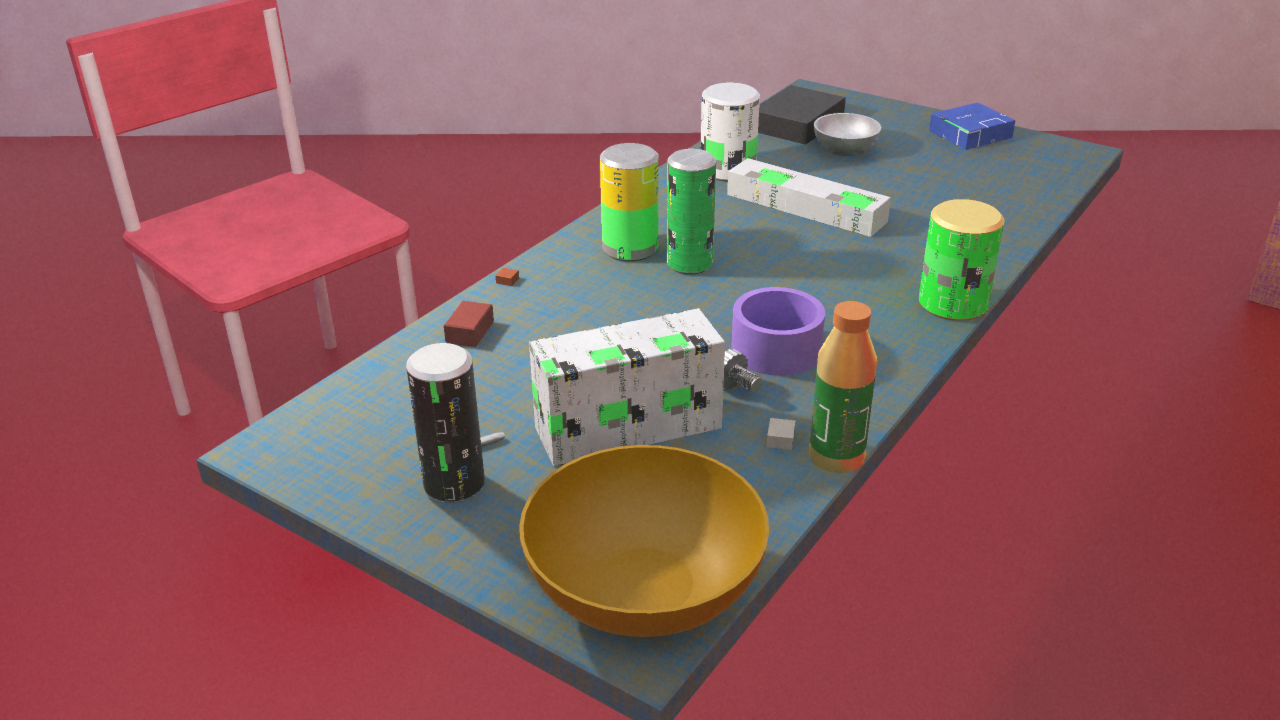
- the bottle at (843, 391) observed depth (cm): 98
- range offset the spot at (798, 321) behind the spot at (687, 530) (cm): 26
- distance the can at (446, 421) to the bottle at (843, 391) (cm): 33
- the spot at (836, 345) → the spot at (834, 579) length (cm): 128
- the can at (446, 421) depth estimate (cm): 95
